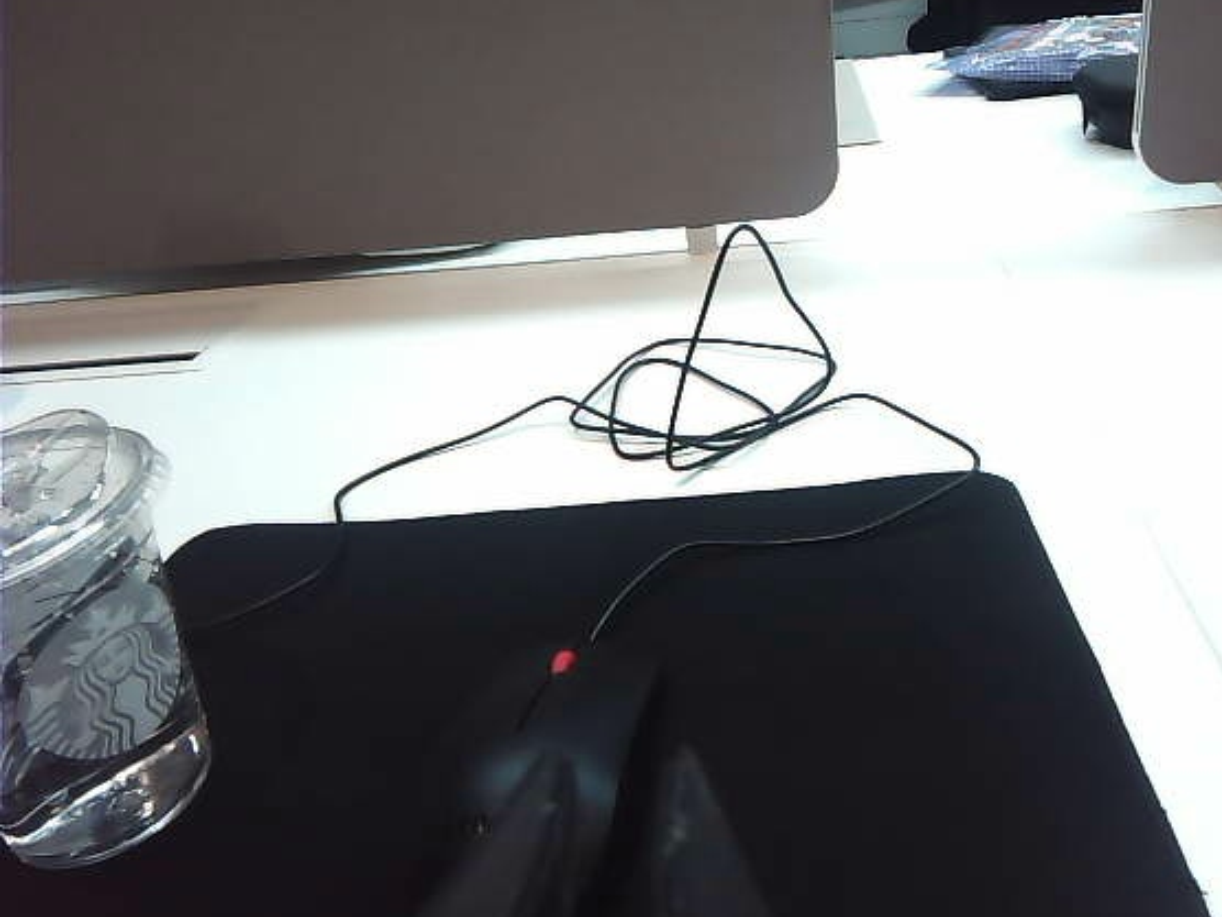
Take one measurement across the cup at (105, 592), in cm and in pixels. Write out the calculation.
True size ≈ 12.6 cm
Opposite edges: (105, 423), (105, 858)
Size in the image = 858 - 423 = 435 px
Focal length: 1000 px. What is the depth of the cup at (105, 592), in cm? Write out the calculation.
Depth = focal length * true size / size in the image = 1000 * 12.6 / 435 = 29.0 cm
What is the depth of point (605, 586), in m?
0.383
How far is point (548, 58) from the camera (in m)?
0.671
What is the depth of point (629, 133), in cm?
69.3
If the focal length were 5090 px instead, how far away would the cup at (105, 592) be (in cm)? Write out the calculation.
Depth = focal length * true size / size in the image = 5090 * 12.6 / 435 = 147.4 cm
